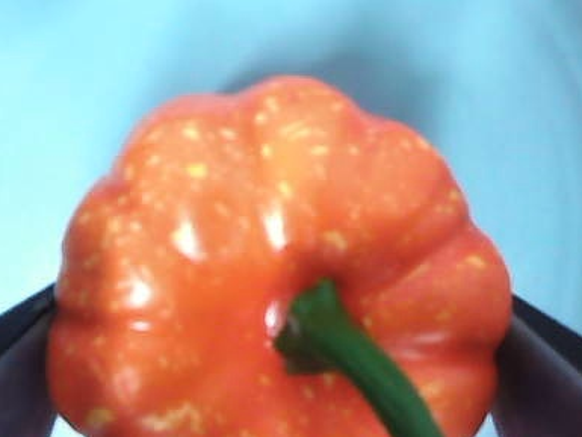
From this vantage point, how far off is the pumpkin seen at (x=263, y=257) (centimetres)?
Roughly 10.0 cm.
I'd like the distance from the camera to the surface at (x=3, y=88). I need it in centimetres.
Roughly 15.7 cm.
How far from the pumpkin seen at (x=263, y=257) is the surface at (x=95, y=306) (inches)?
Roughly 1.0 in.
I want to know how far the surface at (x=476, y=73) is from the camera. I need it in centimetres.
Roughly 15.6 cm.
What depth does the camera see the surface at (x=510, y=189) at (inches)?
Roughly 6.3 in.
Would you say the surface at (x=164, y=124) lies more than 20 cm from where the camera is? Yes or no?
No.
